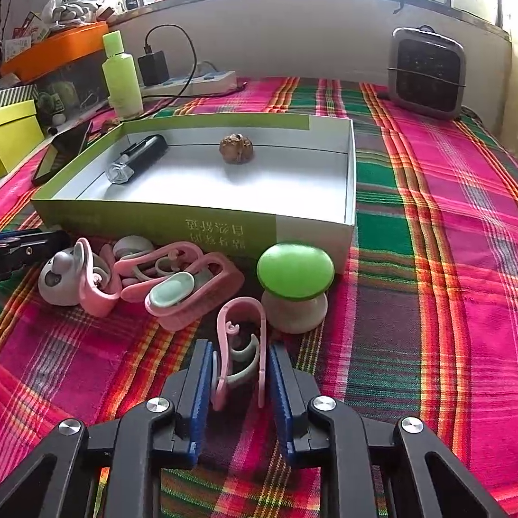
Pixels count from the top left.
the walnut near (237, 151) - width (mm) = 28
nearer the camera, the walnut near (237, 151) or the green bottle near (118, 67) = walnut
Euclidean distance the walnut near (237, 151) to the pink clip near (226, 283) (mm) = 134
